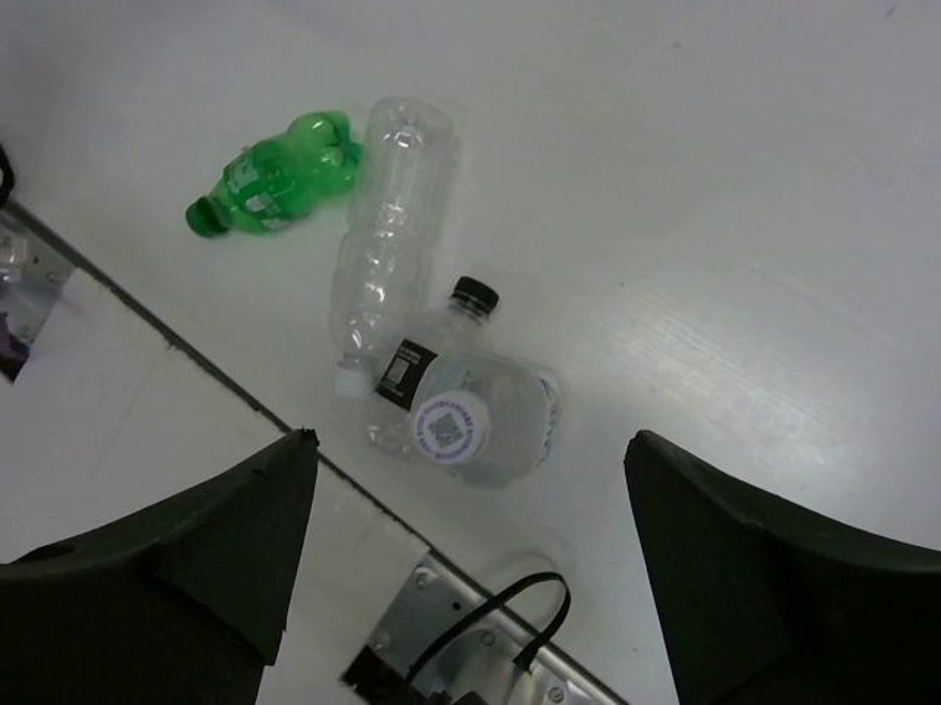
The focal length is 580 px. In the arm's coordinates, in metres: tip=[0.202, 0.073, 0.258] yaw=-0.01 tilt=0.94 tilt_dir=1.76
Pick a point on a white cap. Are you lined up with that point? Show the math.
White cap: pixel (452, 419)
Going straight down, the gripper lands at: (542, 420)
Gap right in the picture ~ -0.029 m
Gap up in the picture ~ 0.002 m
Picture right, in the arm's axes = (cos(yaw), sin(yaw)) = (cos(-0.01), sin(-0.01)) = (1.000, -0.010)
Picture up, in the arm's axes = (-sin(yaw), cos(yaw)) = (0.010, 1.000)
Move = gap right * picture right + gap up * picture up = -0.029 * (1.000, -0.010) + 0.002 * (0.010, 1.000) = (-0.029, 0.002) m
Target = tip + move = (0.202, 0.073) + (-0.029, 0.002) = (0.173, 0.075) m
Length of the move = sqrt((-0.029)**2 + 0.002**2) = 0.029 m
Lined up (within 0.02 m)? 0.029 >= 0.02, so no
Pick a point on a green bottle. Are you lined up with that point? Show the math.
Green bottle: pixel (275, 182)
Going straight down, the gripper lands at: (542, 420)
Gap right in the picture ~ -0.206 m
Gap up in the picture ~ 0.166 m
Picture right, in the arm's axes = (cos(yaw), sin(yaw)) = (cos(-0.01), sin(-0.01)) = (1.000, -0.010)
Picture up, in the arm's axes = (-sin(yaw), cos(yaw)) = (0.010, 1.000)
Move = gap right * picture right + gap up * picture up = -0.206 * (1.000, -0.010) + 0.166 * (0.010, 1.000) = (-0.204, 0.168) m
Target = tip + move = (0.202, 0.073) + (-0.204, 0.168) = (-0.002, 0.241) m
Length of the move = sqrt((-0.204)**2 + 0.168**2) = 0.264 m
Lined up (within 0.02 m)? 0.264 >= 0.02, so no
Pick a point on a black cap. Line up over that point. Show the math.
Black cap: pixel (472, 293)
Going straight down, the gripper lands at: (542, 420)
Gap right in the picture ~ -0.064 m
Gap up in the picture ~ 0.082 m
Picture right, in the arm's axes = (cos(yaw), sin(yaw)) = (cos(-0.01), sin(-0.01)) = (1.000, -0.010)
Picture up, in the arm's axes = (-sin(yaw), cos(yaw)) = (0.010, 1.000)
Move = gap right * picture right + gap up * picture up = -0.064 * (1.000, -0.010) + 0.082 * (0.010, 1.000) = (-0.063, 0.083) m
Target = tip + move = (0.202, 0.073) + (-0.063, 0.083) = (0.139, 0.156) m
Length of the move = sqrt((-0.063)**2 + 0.083**2) = 0.104 m
Lined up already (within 0.02 m)? 0.104 >= 0.02, so no
